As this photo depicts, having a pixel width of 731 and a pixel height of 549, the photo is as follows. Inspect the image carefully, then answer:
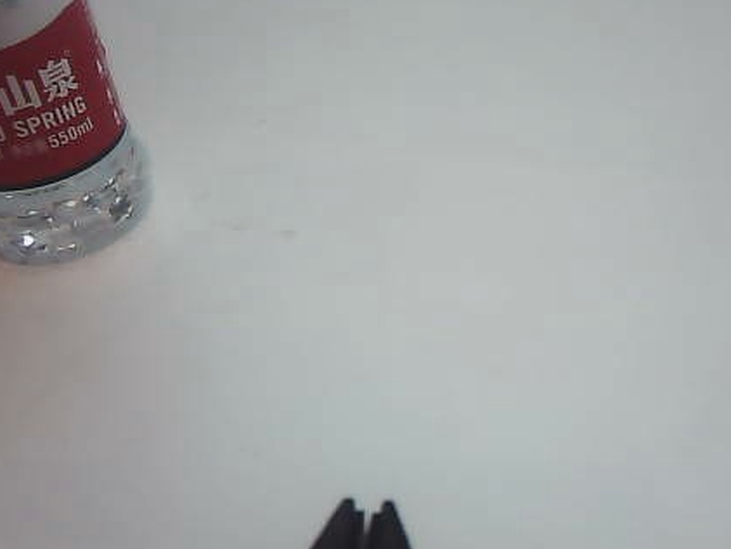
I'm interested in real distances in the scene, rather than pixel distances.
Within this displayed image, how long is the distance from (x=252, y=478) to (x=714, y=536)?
0.127 meters

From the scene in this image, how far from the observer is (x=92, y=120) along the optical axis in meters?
0.266

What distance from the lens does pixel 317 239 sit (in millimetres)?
302

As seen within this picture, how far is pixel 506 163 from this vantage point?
329 mm

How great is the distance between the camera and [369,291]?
281 mm

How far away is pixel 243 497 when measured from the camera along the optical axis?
22.7 centimetres

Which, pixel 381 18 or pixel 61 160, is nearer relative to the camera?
pixel 61 160

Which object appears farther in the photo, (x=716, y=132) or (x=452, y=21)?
(x=452, y=21)

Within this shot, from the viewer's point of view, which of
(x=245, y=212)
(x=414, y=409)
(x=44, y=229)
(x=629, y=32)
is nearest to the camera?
(x=414, y=409)

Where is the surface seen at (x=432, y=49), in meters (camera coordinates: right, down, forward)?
(0.034, -0.118, 0.404)

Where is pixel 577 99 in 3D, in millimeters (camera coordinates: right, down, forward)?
(100, -83, 362)

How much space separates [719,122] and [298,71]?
203 mm

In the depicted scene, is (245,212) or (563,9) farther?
(563,9)

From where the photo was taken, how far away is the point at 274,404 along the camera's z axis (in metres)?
0.249

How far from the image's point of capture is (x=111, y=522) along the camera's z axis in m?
0.226

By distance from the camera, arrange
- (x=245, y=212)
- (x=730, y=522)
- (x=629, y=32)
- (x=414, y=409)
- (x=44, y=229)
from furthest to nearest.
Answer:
(x=629, y=32) > (x=245, y=212) > (x=44, y=229) > (x=414, y=409) > (x=730, y=522)

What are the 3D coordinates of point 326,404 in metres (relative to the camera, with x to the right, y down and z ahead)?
(-0.012, 0.040, 0.248)

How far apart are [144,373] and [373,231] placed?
0.316ft

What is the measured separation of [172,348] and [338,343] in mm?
54

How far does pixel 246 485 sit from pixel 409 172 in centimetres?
15.1

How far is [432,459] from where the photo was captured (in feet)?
0.756

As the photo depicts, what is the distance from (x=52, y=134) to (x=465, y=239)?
0.145 metres

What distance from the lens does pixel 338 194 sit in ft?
1.052
